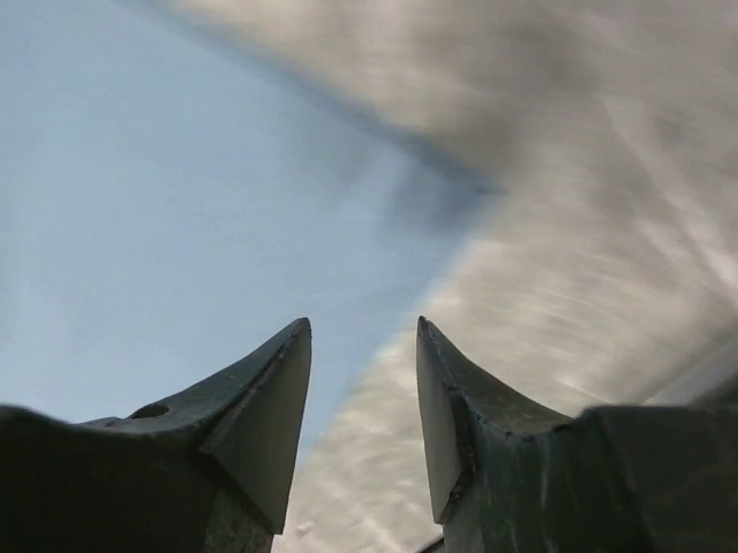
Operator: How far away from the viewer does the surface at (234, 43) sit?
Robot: 0.165 metres
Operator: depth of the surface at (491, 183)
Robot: 0.177 metres
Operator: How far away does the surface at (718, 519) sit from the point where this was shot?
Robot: 0.029 metres
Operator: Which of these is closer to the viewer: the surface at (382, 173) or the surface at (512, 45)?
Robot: the surface at (512, 45)
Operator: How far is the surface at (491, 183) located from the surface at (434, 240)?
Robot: 0.033 metres
